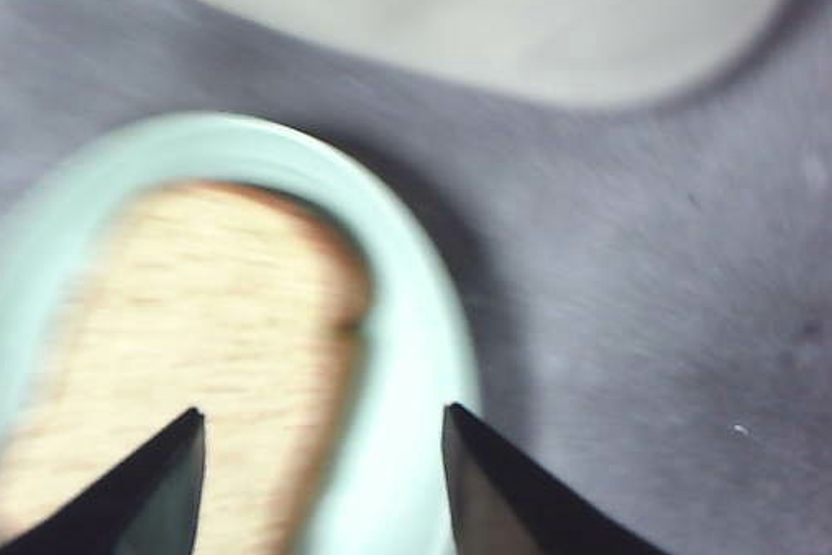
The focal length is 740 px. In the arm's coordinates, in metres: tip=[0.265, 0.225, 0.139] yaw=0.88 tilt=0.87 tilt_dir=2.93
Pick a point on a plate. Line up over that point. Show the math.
Plate: pixel (378, 554)
Where the gripper would land: (499, 479)
Error right in the image ≈ -0.039 m
Error up in the image ≈ -0.020 m
Image right, in the arm's axes = (cos(yaw), sin(yaw)) = (cos(0.88), sin(0.88)) = (0.637, 0.771)
Image up, in the arm's axes = (-sin(yaw), cos(yaw)) = (-0.771, 0.637)
Move = error right × image right + error up × image up = -0.039 × (0.637, 0.771) + (-0.020) × (-0.771, 0.637) = (-0.009, -0.043) m
Target = tip + move = (0.265, 0.225) + (-0.009, -0.043) = (0.256, 0.182) m
Length of the move = √((-0.009)² + (-0.043)²) = 0.044 m
Lined up to begin with (within 0.02 m)? 0.044 ≥ 0.02, so no
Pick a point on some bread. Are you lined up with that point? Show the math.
Bread: pixel (220, 302)
Where the gripper would land: (499, 479)
Error right in the image ≈ -0.078 m
Error up in the image ≈ 0.054 m
Image right, in the arm's axes = (cos(yaw), sin(yaw)) = (cos(0.88), sin(0.88)) = (0.637, 0.771)
Image up, in the arm's axes = (-sin(yaw), cos(yaw)) = (-0.771, 0.637)
Move = error right × image right + error up × image up = -0.078 × (0.637, 0.771) + 0.054 × (-0.771, 0.637) = (-0.091, -0.026) m
Target = tip + move = (0.265, 0.225) + (-0.091, -0.026) = (0.174, 0.199) m
Length of the move = √((-0.091)² + (-0.026)²) = 0.095 m
Lined up (within 0.02 m)? 0.095 ≥ 0.02, so no
